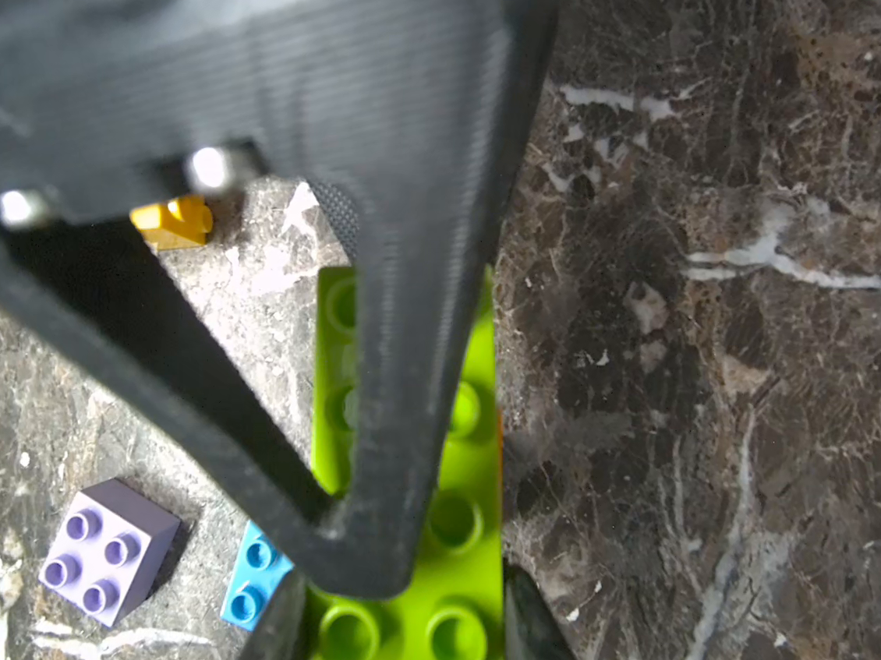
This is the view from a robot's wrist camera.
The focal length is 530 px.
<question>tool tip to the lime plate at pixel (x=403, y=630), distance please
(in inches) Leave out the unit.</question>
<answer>0.5</answer>
